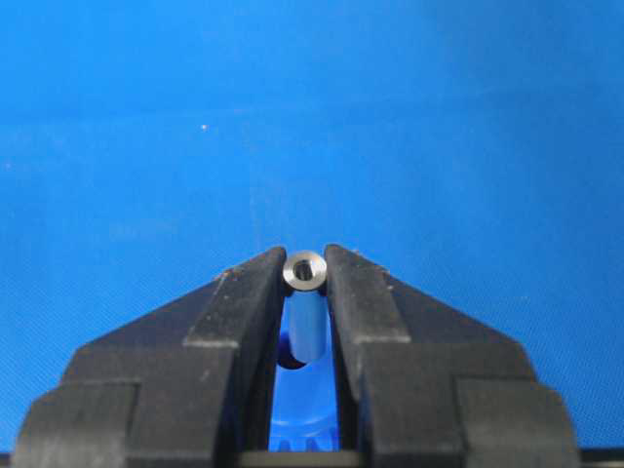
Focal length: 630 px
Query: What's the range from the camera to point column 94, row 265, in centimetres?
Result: I'd say 26.4 centimetres.
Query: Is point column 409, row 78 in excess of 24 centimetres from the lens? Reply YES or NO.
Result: YES
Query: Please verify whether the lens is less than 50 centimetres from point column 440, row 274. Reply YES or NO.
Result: YES
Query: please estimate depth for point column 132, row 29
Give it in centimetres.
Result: Close to 33.2 centimetres.
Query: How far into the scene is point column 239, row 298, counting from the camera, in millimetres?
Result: Its depth is about 111 millimetres.
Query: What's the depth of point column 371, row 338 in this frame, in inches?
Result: 3.5 inches from the camera.
